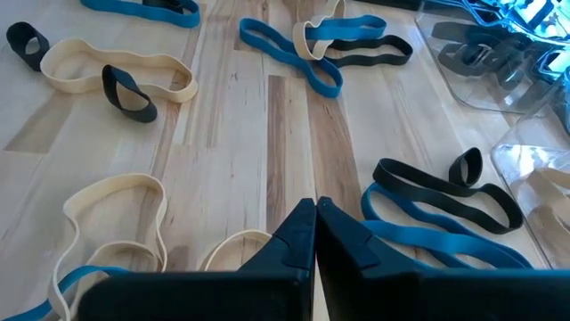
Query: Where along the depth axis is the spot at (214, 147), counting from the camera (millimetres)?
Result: About 267 mm
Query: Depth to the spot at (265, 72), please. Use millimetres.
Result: About 340 mm
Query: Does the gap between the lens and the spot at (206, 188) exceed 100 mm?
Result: Yes
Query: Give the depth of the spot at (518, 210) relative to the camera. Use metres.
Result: About 0.272 m
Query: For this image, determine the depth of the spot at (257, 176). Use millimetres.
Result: About 258 mm
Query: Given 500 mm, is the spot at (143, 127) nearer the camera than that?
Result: Yes
